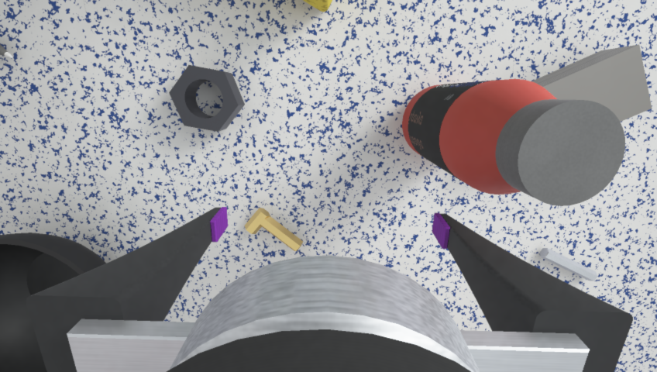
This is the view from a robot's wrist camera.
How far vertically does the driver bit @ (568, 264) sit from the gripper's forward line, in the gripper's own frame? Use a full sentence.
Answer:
The vertical component of the driver bit @ (568, 264)'s offset from the gripper axis, in the wrist image, is 55 mm down.
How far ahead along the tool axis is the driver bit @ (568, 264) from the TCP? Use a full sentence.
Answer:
The axial distance from the jaws to the driver bit @ (568, 264) is 52 mm.
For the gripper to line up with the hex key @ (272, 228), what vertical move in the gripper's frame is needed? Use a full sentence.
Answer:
Measured in the wrist cam image, the hex key @ (272, 228)'s vertical distance from the end effector's aim line is 27 mm down.
